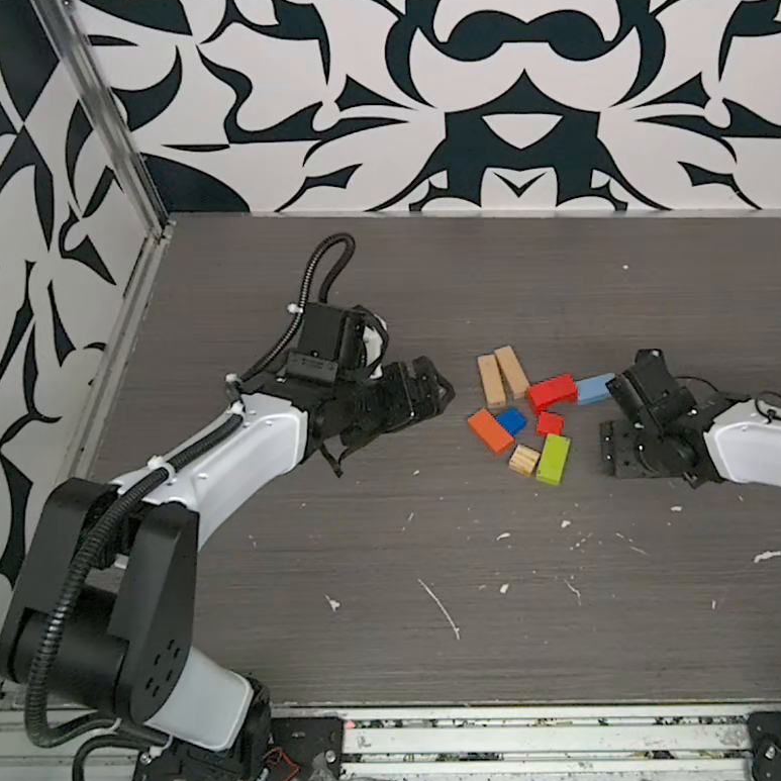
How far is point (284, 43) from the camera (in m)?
1.039
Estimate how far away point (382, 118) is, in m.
1.151
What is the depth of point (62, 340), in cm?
102.9
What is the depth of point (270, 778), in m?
0.736
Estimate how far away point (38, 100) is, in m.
0.977
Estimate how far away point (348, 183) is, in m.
1.239
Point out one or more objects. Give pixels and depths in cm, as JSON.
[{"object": "orange wood block", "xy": [481, 421], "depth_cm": 99.5}, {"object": "red arch wood block", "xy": [555, 391], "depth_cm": 99.9}, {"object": "aluminium base rail", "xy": [402, 756], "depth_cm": 76.3}, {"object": "lime green wood block", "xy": [555, 452], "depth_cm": 95.6}]
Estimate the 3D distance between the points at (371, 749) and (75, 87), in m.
0.915
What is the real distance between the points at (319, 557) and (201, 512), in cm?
40.5
